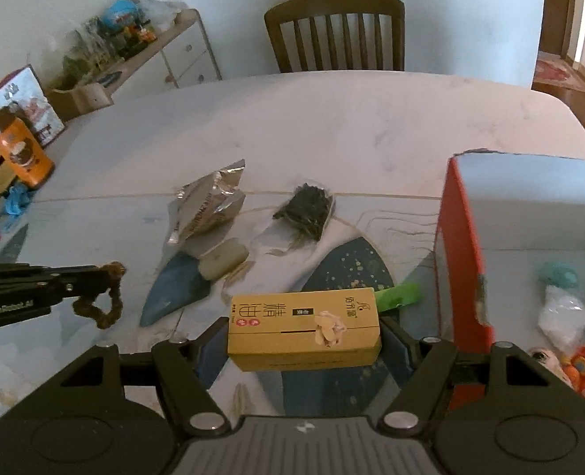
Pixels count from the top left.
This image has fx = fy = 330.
I want to know how far pixel <207, 313> is from the camera.
Answer:
28.9 cm
Pixel <582, 157> and pixel <207, 313>: distance?
Answer:
49.9 cm
How much distance separates the camera from pixel <514, 25>?
Answer:
78.8 cm
